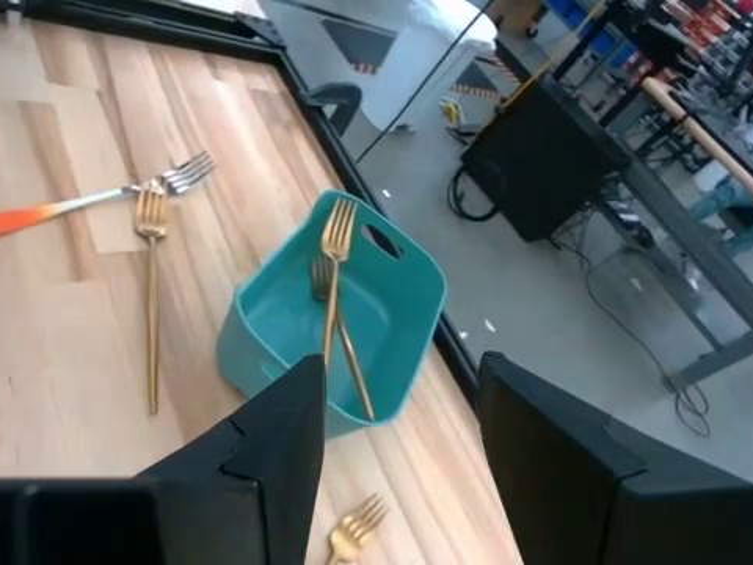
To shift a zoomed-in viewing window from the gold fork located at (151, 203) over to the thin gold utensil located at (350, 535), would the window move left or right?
Right
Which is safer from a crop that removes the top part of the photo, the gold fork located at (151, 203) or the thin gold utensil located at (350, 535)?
The thin gold utensil
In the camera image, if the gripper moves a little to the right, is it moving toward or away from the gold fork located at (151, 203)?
Away from
